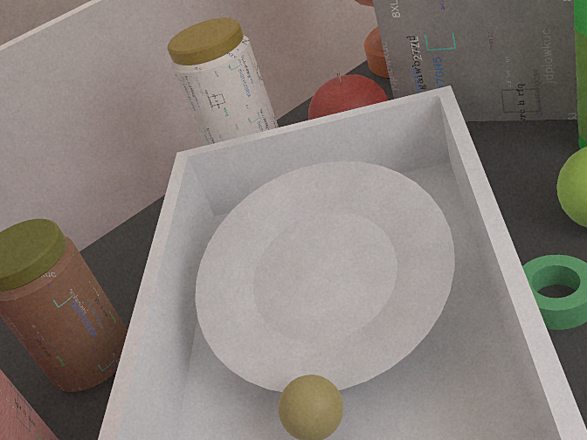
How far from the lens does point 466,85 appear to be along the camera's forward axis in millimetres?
661

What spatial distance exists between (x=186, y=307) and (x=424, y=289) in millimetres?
197

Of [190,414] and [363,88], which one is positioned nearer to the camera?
[190,414]

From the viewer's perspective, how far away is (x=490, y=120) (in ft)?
2.214

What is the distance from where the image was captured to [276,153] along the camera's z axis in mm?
632

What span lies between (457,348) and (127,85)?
0.607m

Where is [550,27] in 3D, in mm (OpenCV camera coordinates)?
(226, -169, 591)

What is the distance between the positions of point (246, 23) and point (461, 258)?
0.585 meters

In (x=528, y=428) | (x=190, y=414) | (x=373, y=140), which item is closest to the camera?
(x=528, y=428)

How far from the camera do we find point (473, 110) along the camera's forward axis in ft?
2.216

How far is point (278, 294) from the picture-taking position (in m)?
0.500

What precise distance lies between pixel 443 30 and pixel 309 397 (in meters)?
0.389

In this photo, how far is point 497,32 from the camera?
0.614m

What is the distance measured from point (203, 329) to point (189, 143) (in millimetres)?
539

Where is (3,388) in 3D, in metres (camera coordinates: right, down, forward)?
(-0.181, 0.105, 0.431)

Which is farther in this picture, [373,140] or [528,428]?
[373,140]

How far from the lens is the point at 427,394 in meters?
0.442

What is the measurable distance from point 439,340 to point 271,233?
15.2cm

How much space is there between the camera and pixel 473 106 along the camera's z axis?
0.673m

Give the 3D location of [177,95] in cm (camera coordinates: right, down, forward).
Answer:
(-16.0, -17.3, 95.0)

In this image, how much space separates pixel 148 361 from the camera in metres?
0.454

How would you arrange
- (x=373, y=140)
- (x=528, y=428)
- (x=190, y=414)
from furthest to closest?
(x=373, y=140) > (x=190, y=414) > (x=528, y=428)
